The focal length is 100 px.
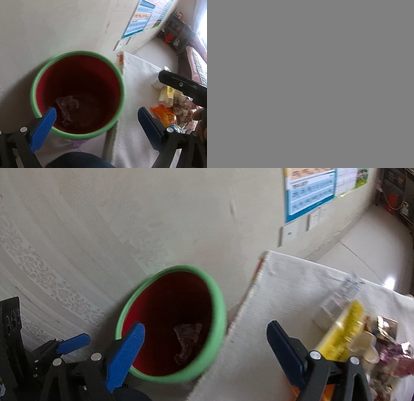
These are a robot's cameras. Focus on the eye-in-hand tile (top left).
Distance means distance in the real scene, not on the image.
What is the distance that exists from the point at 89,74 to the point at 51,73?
0.132 metres

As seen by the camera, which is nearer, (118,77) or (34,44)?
(34,44)

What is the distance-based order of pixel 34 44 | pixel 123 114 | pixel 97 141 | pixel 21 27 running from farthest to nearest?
pixel 97 141, pixel 123 114, pixel 34 44, pixel 21 27

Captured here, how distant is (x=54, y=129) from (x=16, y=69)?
0.180m

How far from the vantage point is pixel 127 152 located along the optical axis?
8.55 inches

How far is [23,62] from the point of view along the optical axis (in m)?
0.200

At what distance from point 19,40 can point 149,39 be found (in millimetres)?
1799

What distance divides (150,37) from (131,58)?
136.8 centimetres

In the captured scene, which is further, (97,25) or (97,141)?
(97,141)

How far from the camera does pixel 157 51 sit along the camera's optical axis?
153.4 cm

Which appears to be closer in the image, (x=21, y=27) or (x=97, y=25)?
(x=21, y=27)

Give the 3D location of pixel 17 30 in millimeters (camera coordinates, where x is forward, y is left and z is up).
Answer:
(129, 169, 105)

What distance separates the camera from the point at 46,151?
469 mm

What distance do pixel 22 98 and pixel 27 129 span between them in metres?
0.316

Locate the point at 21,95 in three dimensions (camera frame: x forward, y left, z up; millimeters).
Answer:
(268, 276, -43)

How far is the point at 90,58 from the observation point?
0.302 meters

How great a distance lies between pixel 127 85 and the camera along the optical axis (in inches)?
12.96

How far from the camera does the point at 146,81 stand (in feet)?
1.228

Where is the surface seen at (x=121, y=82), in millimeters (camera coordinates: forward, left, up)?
(269, -49, 4)

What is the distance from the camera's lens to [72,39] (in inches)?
11.52

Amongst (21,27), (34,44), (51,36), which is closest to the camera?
(21,27)

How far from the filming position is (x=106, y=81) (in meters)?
0.336

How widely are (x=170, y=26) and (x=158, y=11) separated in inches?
62.87
